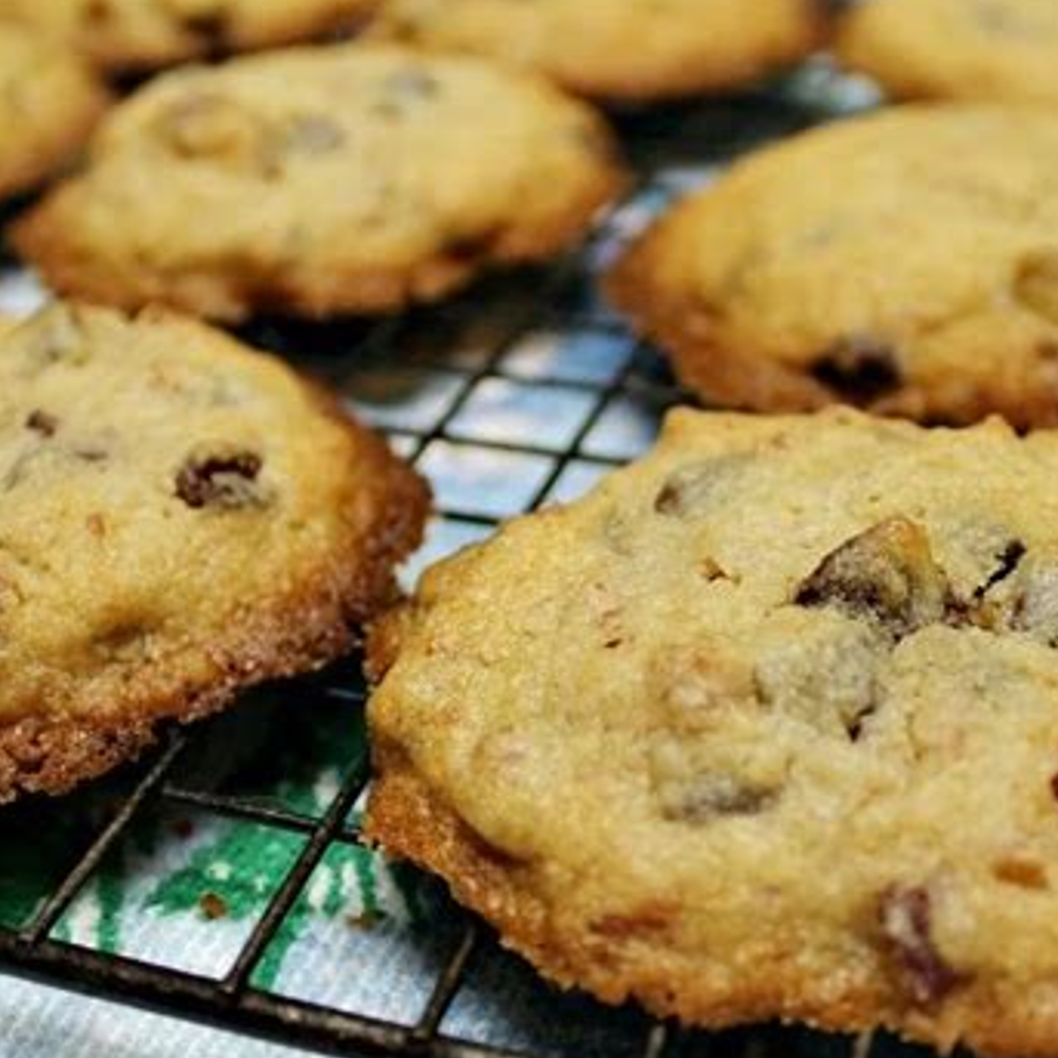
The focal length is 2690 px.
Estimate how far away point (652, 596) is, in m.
0.210
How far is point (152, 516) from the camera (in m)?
0.221
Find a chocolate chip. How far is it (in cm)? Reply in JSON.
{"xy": [880, 578], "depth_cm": 20.4}
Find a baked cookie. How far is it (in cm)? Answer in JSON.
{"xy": [979, 272], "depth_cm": 25.5}
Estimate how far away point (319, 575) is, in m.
0.224
